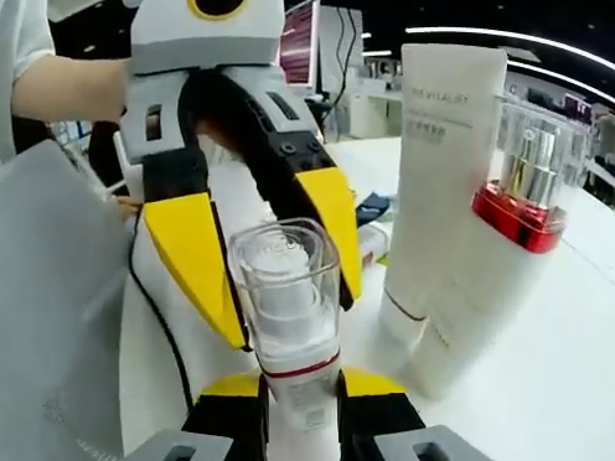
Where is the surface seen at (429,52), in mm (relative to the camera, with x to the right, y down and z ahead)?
(58, -88, 96)

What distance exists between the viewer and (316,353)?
77mm

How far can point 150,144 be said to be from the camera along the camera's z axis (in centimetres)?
7.8

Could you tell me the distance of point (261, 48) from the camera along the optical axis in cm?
11.3

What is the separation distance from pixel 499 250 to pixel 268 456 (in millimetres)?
156

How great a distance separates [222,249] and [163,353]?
160 millimetres

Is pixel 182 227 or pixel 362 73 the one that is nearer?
pixel 182 227

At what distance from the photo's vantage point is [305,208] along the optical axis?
0.094m

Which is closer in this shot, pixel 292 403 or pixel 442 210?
pixel 292 403

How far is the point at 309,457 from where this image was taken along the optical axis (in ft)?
0.348

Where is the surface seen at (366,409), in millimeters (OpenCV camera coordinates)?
(20, 58, 70)

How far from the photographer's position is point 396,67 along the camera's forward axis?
4.595m

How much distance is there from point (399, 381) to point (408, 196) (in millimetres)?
119

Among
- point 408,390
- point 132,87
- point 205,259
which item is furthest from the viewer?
point 408,390

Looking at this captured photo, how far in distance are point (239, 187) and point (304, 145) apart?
1.189 ft

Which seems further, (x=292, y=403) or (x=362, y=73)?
(x=362, y=73)

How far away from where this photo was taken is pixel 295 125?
4.20 inches

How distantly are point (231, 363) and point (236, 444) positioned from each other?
12.3 cm

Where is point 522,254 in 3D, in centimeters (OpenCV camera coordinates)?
(7.6, 0.6, 7.0)

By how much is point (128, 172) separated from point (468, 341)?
158mm

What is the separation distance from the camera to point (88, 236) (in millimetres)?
238

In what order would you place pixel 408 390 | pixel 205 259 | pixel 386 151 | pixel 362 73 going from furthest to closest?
pixel 362 73, pixel 386 151, pixel 408 390, pixel 205 259

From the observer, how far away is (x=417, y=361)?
14.5 cm
